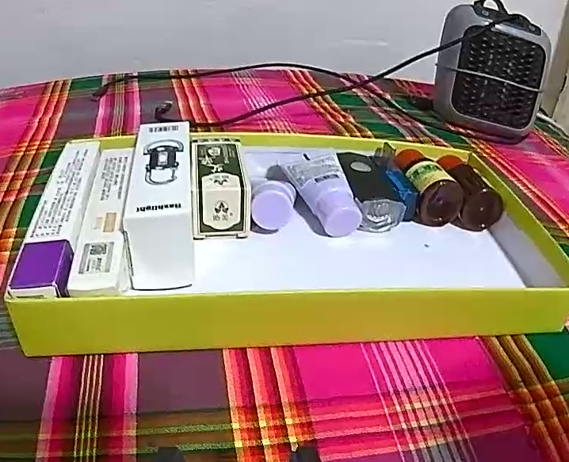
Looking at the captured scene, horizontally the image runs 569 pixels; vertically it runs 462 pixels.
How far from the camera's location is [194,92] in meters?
0.480

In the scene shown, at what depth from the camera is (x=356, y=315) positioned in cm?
20.3

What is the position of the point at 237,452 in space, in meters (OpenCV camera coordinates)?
(-0.017, 0.080, 0.164)

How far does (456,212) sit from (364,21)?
1.783 ft

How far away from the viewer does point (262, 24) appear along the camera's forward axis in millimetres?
694

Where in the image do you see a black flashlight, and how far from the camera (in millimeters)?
(370, 189), 285 millimeters

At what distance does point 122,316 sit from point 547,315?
21.0 centimetres

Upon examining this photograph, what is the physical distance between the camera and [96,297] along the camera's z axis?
0.575 feet

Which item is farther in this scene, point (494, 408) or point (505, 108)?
point (505, 108)

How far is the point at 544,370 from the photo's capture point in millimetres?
215

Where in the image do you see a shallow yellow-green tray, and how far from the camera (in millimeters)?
[291,320], 199 millimeters

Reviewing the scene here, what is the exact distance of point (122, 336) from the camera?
7.40 inches

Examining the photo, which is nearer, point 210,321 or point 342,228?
point 210,321

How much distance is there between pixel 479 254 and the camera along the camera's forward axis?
0.939ft

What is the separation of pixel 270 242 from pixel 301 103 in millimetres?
250

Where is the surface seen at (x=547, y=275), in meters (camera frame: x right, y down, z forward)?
(0.154, 0.019, 0.255)

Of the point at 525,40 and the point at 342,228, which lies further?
the point at 525,40

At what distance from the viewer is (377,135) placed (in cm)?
42.2

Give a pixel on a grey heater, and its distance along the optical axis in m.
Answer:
(493, 70), 0.449 m

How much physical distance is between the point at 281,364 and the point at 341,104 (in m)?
0.350
